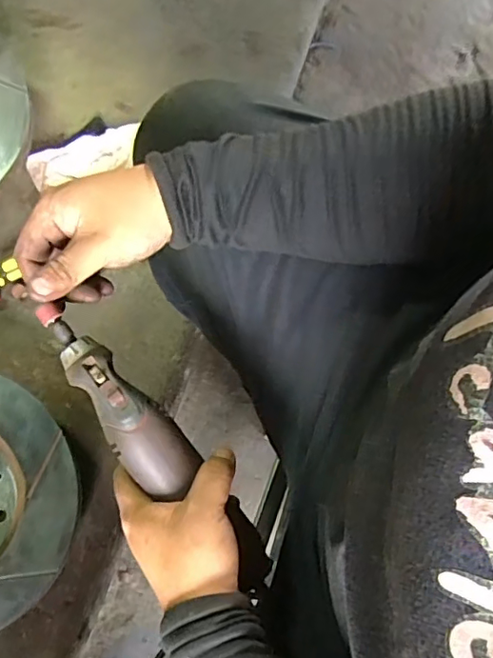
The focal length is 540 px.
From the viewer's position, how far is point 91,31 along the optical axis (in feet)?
2.35

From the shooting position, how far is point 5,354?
21.51 inches

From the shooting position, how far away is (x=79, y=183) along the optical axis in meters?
0.34

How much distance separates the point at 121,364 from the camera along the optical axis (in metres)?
0.57

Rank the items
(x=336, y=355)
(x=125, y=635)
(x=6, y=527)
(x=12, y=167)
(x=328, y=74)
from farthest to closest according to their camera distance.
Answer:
(x=328, y=74)
(x=125, y=635)
(x=12, y=167)
(x=6, y=527)
(x=336, y=355)

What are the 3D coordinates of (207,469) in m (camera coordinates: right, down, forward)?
(-0.024, 0.088, 0.327)

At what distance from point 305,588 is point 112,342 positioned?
0.34 meters

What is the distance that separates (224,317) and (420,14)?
89.2 centimetres

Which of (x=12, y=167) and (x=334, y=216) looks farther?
(x=12, y=167)

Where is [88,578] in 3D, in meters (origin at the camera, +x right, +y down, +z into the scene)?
(-0.154, 0.243, 0.483)

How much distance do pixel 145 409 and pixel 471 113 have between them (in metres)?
0.24

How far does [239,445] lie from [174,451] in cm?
46.0

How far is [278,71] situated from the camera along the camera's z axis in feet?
2.39

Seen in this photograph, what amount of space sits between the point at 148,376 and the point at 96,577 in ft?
0.70

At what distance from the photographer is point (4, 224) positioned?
609mm

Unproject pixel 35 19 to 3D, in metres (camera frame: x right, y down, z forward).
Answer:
(-0.260, -0.364, 0.714)

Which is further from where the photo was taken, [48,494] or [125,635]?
[125,635]

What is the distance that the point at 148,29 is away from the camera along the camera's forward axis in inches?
28.56

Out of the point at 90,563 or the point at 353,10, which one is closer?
the point at 90,563

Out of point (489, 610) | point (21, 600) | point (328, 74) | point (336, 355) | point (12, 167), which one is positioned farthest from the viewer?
point (328, 74)

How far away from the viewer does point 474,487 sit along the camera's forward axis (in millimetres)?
185

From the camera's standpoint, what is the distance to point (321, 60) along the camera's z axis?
1.06m

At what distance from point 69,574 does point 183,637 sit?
0.825ft
